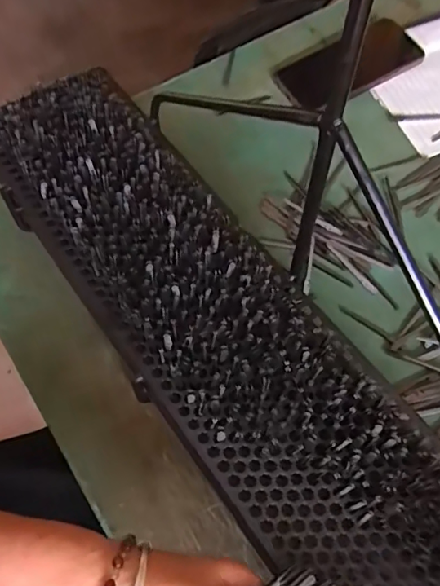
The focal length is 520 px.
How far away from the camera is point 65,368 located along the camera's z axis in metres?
0.444

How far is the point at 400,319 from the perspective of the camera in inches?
18.67

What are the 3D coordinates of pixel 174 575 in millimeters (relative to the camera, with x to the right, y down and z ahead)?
(-25, 153, 268)

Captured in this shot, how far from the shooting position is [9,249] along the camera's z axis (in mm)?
509

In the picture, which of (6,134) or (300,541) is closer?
(300,541)

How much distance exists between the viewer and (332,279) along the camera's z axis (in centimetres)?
50.0

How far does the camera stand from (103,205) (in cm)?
42.9

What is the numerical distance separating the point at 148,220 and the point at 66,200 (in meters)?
0.071

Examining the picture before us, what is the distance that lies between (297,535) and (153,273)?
0.212m

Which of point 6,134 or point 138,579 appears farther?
point 6,134

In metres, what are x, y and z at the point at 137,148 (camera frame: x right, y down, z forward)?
(-0.071, -0.123, 0.461)

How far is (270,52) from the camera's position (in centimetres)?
64.8

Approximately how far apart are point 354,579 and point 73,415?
248mm

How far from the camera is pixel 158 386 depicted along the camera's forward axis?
370mm

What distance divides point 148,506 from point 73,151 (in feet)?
0.999

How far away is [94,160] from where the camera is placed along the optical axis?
45.6cm

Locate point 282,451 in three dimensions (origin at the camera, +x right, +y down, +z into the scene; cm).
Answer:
(4.2, 11.0, 34.8)

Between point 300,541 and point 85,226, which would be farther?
point 85,226

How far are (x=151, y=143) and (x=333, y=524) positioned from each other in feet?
1.112

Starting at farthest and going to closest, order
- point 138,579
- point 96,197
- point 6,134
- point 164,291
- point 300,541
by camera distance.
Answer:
point 6,134, point 96,197, point 164,291, point 300,541, point 138,579

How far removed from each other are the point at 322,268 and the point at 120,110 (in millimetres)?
238

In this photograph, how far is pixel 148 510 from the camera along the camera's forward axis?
38.7cm

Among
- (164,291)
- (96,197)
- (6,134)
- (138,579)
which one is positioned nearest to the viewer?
(138,579)
